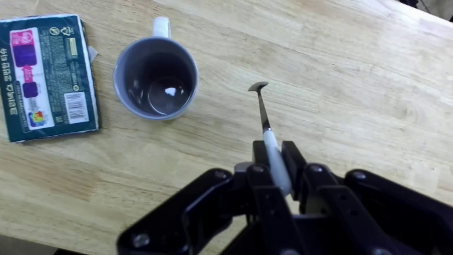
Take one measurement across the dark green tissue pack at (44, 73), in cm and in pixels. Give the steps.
True span ≈ 15.8 cm
Edge pixels: (36, 16), (54, 135)
Span in the image = √((54 - 36)² + (135 - 16)²) = 120 px
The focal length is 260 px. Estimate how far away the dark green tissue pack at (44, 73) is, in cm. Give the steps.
Distance = focal length · true span / span in the image = 260 · 15.8 / 120 = 34.2 cm
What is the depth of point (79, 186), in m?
0.369
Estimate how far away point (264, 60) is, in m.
0.408
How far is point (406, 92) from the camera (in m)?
0.438
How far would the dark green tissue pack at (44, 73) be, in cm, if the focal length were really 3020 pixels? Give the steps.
Distance = focal length · true span / span in the image = 3020 · 15.8 / 120 = 397.6 cm
